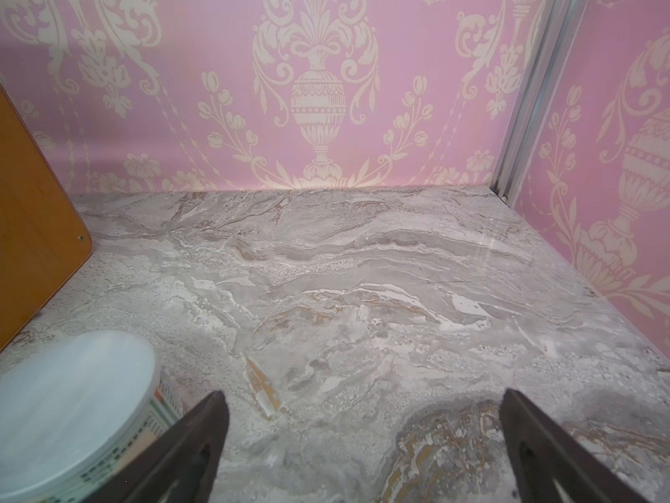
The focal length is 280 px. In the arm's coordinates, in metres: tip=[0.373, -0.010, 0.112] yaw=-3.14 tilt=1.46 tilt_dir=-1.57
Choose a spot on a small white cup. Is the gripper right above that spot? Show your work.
Small white cup: pixel (54, 413)
Going straight down, the gripper lands: below the image
Gap right in the image: about -0.128 m
Gap up in the image: about 0.009 m
Image right, in the arm's axes = (cos(yaw), sin(yaw)) = (cos(-3.14), sin(-3.14)) = (-1.000, -0.002)
Image up, in the arm's axes = (-sin(yaw), cos(yaw)) = (0.002, -1.000)
Move = gap right * image right + gap up * image up = -0.128 * (-1.000, -0.002) + 0.009 * (0.002, -1.000) = (0.128, -0.009) m
Target = tip + move = (0.373, -0.010) + (0.128, -0.009) = (0.501, -0.019) m
Distance to move = sqrt(0.128^2 + (-0.009)^2) = 0.128 m
Lined up (within 0.02 m)? 0.128 >= 0.02, so no
